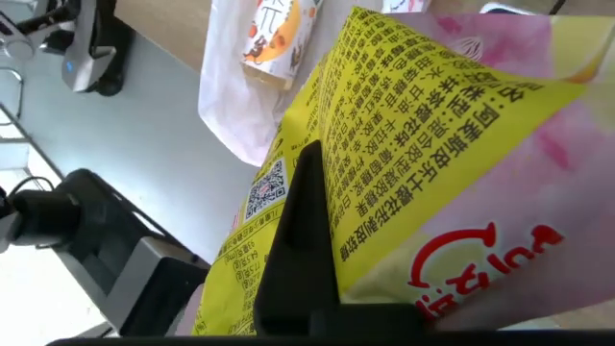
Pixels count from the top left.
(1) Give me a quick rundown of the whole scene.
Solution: A yellow and pink plastic package covered in Chinese text fills much of the view, with a black pointed gripper finger in front of it. Behind it are a clear plastic wrapper and a small packet with an orange cartoon design on a brown surface. On the left there's a grey floor with black and silver equipment.
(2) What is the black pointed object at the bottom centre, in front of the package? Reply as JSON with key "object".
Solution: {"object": "gripper finger"}
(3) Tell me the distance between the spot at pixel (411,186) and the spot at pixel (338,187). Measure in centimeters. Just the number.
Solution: 2.3
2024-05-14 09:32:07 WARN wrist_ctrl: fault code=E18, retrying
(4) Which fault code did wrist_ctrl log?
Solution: E18
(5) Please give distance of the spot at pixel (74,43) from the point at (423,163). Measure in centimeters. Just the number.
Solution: 208.3
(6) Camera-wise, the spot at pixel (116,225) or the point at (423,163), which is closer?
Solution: point at (423,163)
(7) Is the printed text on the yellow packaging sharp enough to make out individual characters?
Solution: Mostly yes, the larger characters are legible though the image is a little soft.
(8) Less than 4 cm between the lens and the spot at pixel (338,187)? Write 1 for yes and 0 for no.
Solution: 0
